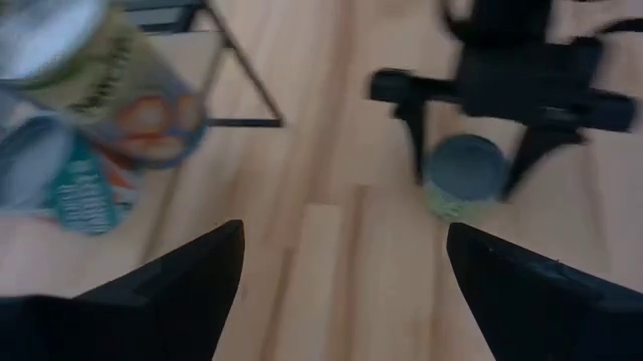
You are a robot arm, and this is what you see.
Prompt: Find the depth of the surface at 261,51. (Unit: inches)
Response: It's 18.2 in away.

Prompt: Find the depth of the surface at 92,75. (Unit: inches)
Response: It's 6.3 in away.

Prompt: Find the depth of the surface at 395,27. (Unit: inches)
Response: It's 16.6 in away.

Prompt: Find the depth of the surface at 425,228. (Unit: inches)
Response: It's 12.3 in away.

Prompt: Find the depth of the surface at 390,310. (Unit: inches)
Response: It's 11.5 in away.

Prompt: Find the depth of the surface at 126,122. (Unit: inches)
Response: It's 7.3 in away.

